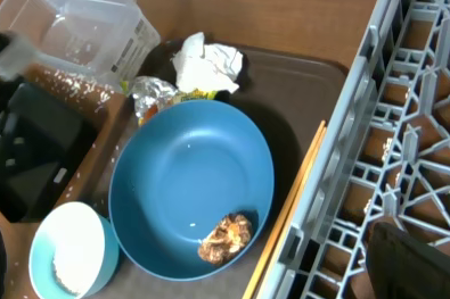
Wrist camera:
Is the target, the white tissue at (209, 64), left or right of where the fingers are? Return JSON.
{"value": "right"}
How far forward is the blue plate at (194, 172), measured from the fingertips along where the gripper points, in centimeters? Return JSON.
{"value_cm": 31.9}
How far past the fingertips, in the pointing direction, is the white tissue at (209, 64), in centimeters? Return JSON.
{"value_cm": 40.0}
